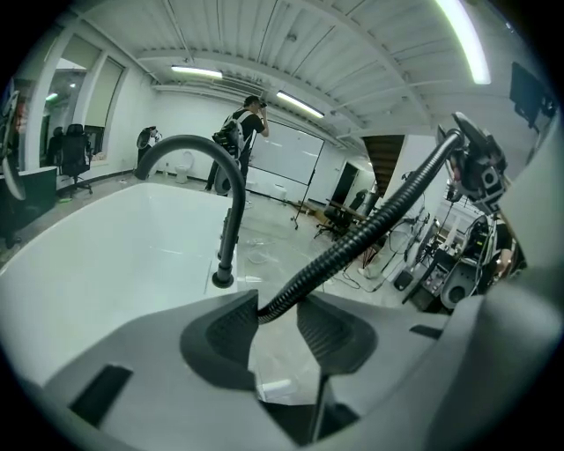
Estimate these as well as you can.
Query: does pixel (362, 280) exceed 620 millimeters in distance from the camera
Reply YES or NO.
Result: YES
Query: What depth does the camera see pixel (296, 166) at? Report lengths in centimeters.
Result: 221
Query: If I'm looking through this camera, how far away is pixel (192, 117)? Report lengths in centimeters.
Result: 258
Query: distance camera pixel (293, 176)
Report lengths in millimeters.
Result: 2275
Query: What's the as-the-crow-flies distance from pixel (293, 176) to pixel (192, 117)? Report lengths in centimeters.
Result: 331
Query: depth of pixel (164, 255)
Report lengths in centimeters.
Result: 76
